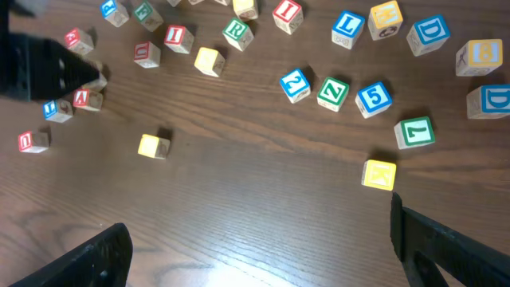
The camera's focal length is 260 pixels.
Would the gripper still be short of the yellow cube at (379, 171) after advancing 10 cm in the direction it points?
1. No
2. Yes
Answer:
2
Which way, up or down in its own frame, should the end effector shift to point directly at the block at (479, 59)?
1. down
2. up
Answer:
2
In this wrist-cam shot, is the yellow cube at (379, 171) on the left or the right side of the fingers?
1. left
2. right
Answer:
2
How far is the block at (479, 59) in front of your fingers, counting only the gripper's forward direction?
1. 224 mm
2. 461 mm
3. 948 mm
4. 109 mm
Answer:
1
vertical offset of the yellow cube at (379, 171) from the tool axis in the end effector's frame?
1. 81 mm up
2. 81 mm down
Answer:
2
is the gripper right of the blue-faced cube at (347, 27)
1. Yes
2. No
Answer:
2
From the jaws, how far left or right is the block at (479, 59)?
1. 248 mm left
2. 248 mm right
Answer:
2
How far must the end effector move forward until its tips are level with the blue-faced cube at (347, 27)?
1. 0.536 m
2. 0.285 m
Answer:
2
